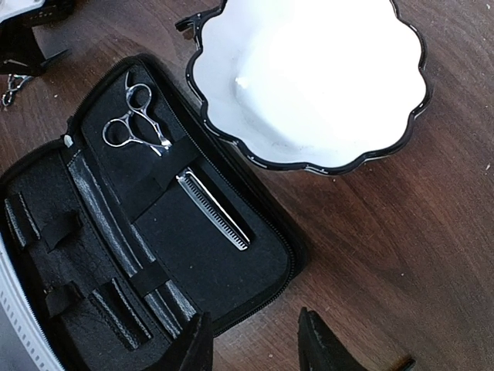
Query: To get farther from the scissors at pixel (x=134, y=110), which way should the gripper slide sideways in the camera's view, left or right?
Result: right
Query: Would the black case at pixel (x=85, y=200) be cut away before the middle if you cropped the photo bit by bit from its right side?
Result: no
